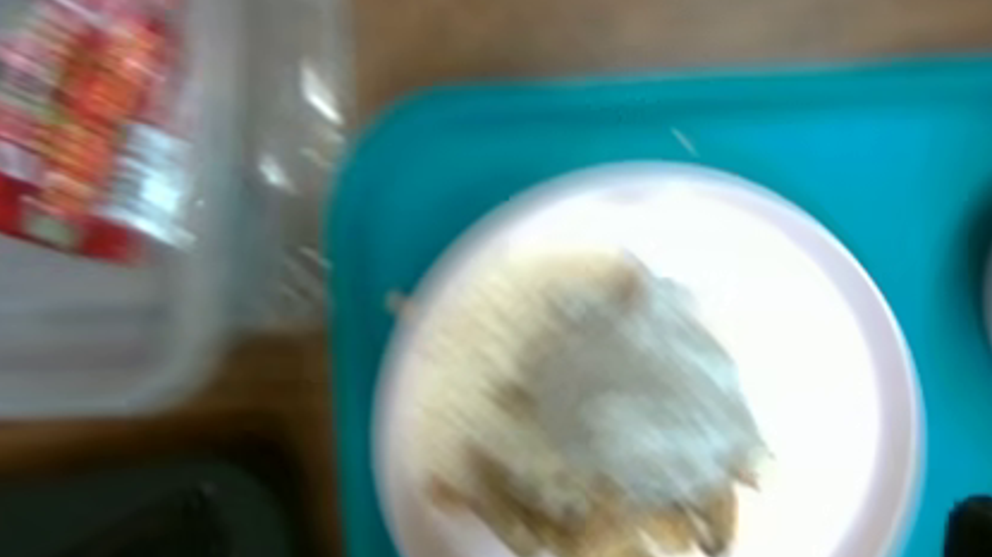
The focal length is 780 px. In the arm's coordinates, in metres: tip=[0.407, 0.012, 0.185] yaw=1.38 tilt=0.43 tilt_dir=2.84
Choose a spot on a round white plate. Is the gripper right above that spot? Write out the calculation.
Round white plate: at (794, 311)
Going straight down, the gripper lands at: (560, 335)
Gap right in the picture ≈ 0.084 m
Gap up in the picture ≈ 0.008 m
Picture right, in the arm's axes = (cos(yaw), sin(yaw)) = (cos(1.38), sin(1.38)) = (0.190, 0.982)
Picture up, in the arm's axes = (-sin(yaw), cos(yaw)) = (-0.982, 0.190)
Move = gap right · picture right + gap up · picture up = 0.084 · (0.190, 0.982) + 0.008 · (-0.982, 0.190) = (0.008, 0.084) m
Goal = tip + move = (0.407, 0.012) + (0.008, 0.084) = (0.415, 0.096) m
Distance to move = √(0.008² + 0.084²) = 0.084 m
Lined up (within 0.02 m)? 0.084 ≥ 0.02, so no
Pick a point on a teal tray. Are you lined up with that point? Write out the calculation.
Teal tray: at (902, 144)
Going straight down, the gripper lands at: (560, 335)
Gap right in the picture ≈ 0.125 m
Gap up in the picture ≈ 0.069 m
Picture right, in the arm's axes = (cos(yaw), sin(yaw)) = (cos(1.38), sin(1.38)) = (0.190, 0.982)
Picture up, in the arm's axes = (-sin(yaw), cos(yaw)) = (-0.982, 0.190)
Move = gap right · picture right + gap up · picture up = 0.125 · (0.190, 0.982) + 0.069 · (-0.982, 0.190) = (-0.044, 0.136) m
Goal = tip + move = (0.407, 0.012) + (-0.044, 0.136) = (0.363, 0.148) m
Distance to move = √((-0.044)² + 0.136²) = 0.143 m
Lined up (within 0.02 m)? 0.143 ≥ 0.02, so no
